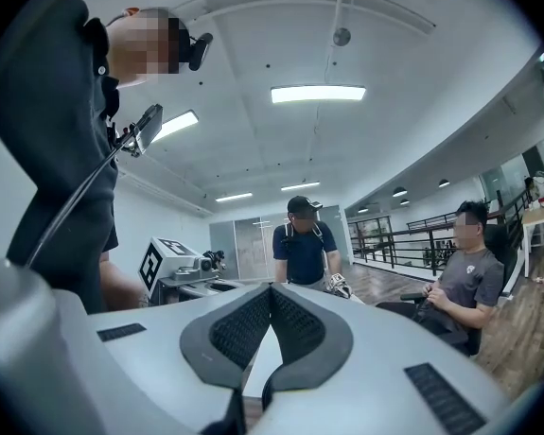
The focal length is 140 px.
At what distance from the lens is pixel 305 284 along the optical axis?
123.9cm

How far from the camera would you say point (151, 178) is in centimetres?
298.5

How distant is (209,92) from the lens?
1.730m

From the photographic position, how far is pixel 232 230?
5.313 m

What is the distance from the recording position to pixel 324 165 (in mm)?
4423

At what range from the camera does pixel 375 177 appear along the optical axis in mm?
2982

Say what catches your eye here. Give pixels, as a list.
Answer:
- cap (301, 204)

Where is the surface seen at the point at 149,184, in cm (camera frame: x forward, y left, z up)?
(282.3, 297.1, 77.2)

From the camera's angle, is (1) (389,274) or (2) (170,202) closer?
(1) (389,274)

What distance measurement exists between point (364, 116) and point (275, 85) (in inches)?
78.34

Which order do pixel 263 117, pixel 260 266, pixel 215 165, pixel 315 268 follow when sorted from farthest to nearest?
pixel 260 266 > pixel 215 165 > pixel 263 117 > pixel 315 268

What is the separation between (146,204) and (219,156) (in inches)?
90.84

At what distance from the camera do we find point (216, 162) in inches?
144.34

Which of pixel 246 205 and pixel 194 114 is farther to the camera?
pixel 246 205

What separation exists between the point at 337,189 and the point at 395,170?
8.377ft

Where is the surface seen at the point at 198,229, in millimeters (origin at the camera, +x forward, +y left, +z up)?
(4999, 2742, -454)

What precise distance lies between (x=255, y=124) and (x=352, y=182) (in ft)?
11.150

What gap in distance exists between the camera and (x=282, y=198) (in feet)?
16.747
